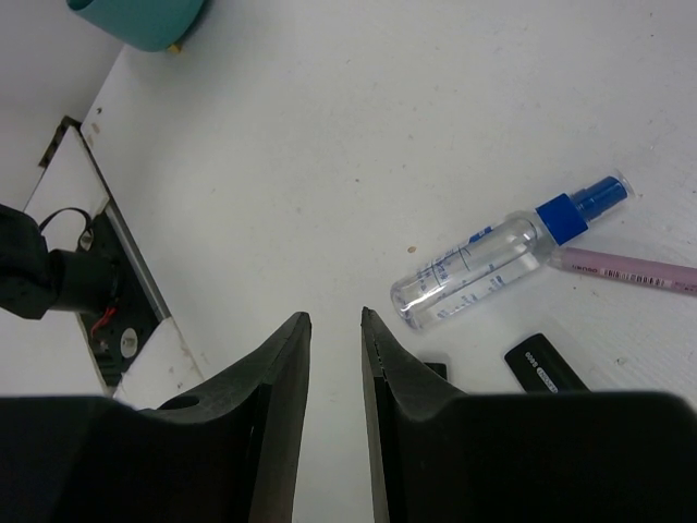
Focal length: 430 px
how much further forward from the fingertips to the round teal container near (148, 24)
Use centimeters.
38.4
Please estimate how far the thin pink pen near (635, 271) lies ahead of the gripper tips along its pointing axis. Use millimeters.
45
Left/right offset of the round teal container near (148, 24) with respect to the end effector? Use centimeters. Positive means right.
-19.8
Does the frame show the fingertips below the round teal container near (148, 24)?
Yes.
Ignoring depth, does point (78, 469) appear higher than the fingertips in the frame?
No.
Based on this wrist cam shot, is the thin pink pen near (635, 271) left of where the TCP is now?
No.
